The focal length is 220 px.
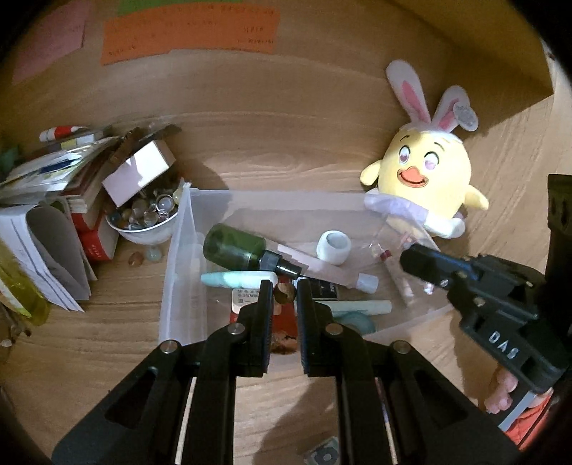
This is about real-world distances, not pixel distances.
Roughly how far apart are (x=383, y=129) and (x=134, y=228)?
1.254ft

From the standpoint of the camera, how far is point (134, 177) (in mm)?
175

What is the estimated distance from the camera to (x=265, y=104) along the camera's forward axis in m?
0.24

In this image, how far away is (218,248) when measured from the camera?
195 millimetres

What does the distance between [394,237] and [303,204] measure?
5.41 inches

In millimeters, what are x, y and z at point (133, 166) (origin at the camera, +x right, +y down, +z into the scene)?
(-148, -63, 170)

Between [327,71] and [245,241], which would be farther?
[327,71]

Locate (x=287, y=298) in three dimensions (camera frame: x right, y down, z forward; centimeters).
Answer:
(0.1, 4.1, 13.1)

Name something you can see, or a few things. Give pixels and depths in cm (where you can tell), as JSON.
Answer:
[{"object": "dark green bottle", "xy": [234, 247], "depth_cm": 19.6}, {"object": "pale green tube", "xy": [239, 280], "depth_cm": 18.1}, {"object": "white ring-shaped roll", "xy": [334, 247]}, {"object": "clear plastic bin", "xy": [178, 286]}]

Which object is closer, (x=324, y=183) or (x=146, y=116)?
(x=146, y=116)

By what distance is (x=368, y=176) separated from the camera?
35.5 centimetres

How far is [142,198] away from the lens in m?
0.19

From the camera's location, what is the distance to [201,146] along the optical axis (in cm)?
25.2

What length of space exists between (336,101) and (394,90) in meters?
0.10

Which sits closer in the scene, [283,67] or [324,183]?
[283,67]

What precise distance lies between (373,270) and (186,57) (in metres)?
0.34

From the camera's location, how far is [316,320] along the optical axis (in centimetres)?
8.3

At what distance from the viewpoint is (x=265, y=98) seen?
0.24 metres
